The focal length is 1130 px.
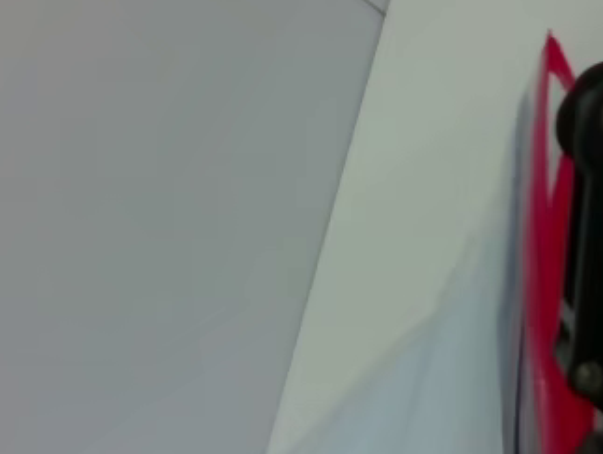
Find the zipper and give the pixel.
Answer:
(547, 193)

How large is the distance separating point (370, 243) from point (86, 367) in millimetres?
151

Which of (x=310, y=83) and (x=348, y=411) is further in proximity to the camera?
(x=310, y=83)

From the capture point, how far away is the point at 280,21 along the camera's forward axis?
631 millimetres

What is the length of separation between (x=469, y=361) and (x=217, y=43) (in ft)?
0.833

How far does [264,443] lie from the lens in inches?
20.58

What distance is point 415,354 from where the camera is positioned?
451 millimetres

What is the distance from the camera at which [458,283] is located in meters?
0.454

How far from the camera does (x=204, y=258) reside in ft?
1.772

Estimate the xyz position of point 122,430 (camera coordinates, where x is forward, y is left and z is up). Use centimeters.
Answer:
(48.0, 7.6, -8.7)

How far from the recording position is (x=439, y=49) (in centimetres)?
60.4

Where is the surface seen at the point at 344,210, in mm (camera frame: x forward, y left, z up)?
(594, -22, 9)

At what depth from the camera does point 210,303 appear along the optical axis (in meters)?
0.532

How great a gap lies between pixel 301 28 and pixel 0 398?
28.7 centimetres

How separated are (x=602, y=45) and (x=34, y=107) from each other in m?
0.245

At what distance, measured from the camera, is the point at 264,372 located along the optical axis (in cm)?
53.8
